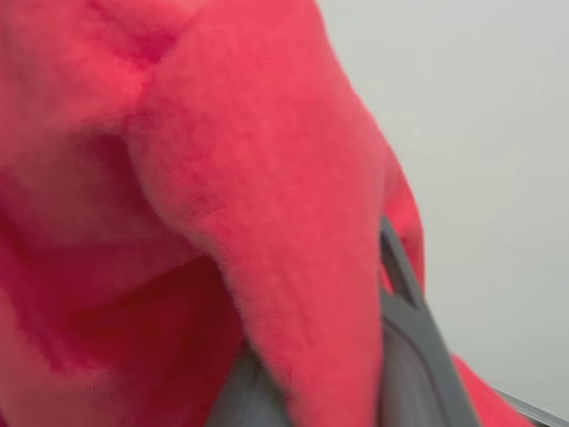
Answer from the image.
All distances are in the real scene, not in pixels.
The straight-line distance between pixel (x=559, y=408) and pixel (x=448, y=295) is 20.6 cm.
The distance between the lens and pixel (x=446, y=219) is 63.7 cm.
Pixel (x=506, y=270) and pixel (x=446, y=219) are 9.7 cm apart.
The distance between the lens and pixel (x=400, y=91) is 60.9 cm.
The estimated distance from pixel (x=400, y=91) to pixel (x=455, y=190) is 13.7 cm.
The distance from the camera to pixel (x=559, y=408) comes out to 64.5 cm.
